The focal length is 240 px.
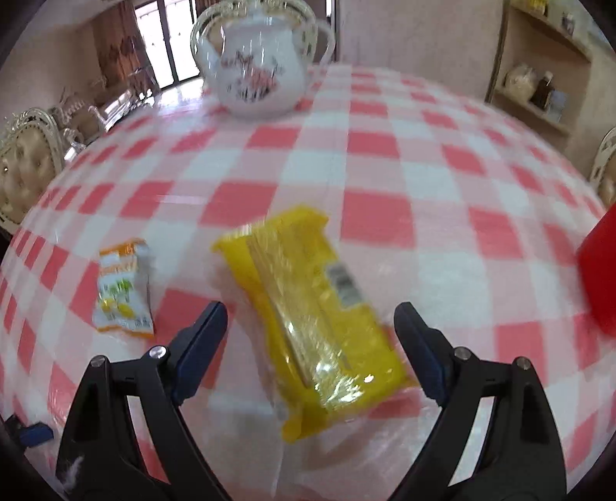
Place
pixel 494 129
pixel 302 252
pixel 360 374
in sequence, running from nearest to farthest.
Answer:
pixel 360 374, pixel 302 252, pixel 494 129

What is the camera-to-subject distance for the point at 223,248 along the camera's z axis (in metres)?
0.11

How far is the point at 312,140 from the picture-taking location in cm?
23.2

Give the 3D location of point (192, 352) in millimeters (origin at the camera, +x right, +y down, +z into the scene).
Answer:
(-41, 37, 72)

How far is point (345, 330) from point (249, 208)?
0.13 metres

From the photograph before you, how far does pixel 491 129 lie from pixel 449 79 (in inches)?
21.44

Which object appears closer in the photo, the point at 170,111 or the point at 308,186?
the point at 308,186

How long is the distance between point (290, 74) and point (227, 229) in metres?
0.20

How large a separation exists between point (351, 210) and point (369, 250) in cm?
3.6

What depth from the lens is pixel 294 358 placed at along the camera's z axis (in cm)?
7.5

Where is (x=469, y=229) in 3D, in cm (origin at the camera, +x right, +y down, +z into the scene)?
(12.6, -1.5, 15.6)

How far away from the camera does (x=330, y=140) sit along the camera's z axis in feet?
0.76

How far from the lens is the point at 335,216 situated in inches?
6.61

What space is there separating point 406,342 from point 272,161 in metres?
0.19

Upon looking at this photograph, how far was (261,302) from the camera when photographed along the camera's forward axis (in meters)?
0.09

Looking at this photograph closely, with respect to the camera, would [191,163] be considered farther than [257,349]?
Yes

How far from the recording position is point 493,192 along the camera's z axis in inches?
7.15

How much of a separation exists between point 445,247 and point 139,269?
206 millimetres

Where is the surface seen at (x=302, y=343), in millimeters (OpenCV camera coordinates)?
(-2, 32, 77)

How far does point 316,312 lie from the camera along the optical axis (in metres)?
0.09

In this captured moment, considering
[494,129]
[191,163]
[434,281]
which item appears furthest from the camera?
[494,129]

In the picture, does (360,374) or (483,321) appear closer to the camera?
(360,374)

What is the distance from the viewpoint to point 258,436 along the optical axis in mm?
90
